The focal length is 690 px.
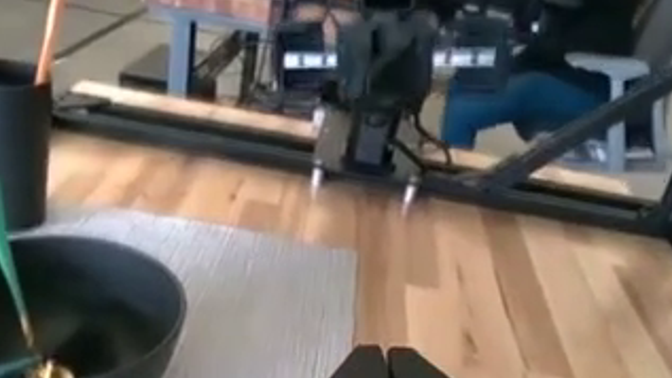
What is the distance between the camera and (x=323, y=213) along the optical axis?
0.747 meters

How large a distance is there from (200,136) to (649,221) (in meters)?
0.555

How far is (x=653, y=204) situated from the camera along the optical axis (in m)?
0.853

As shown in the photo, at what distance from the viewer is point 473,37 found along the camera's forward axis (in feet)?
1.849

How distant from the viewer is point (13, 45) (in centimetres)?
389.0

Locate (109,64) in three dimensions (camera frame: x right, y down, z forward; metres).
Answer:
(-1.232, -0.664, 3.799)

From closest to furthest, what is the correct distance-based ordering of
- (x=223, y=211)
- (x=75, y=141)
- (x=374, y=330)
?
(x=374, y=330) < (x=223, y=211) < (x=75, y=141)

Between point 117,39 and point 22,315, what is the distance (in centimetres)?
412.7

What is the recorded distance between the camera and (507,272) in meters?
0.694

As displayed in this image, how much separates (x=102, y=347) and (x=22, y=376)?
0.060 metres

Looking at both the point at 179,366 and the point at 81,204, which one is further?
the point at 81,204

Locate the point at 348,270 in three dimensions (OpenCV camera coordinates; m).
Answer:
(0.012, 0.078, 0.643)

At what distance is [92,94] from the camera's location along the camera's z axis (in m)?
0.972

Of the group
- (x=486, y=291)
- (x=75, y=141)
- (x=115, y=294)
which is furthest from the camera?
(x=75, y=141)

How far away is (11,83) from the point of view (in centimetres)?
59.0

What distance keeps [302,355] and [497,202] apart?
1.325ft

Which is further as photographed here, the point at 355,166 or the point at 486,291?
the point at 355,166

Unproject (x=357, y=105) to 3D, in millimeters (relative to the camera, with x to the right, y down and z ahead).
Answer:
(16, -65, 554)

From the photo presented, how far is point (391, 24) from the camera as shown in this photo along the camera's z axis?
560 millimetres

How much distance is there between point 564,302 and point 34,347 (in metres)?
0.474

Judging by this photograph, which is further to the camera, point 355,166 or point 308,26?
point 355,166

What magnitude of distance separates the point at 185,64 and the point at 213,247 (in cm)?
148.7

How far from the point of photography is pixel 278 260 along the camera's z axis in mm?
638
